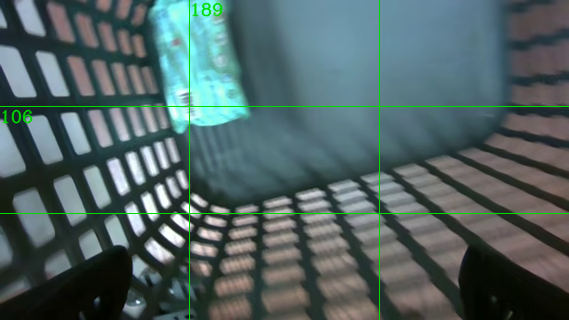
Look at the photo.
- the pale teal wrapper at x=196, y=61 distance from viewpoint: 272 millimetres
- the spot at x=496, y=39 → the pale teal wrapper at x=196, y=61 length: 307 millimetres
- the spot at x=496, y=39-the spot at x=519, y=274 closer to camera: the spot at x=519, y=274
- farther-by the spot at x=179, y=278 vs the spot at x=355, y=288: 37 millimetres
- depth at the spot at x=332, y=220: 250 millimetres
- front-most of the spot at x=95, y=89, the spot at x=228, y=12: the spot at x=95, y=89
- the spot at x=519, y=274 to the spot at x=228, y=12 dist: 301 millimetres
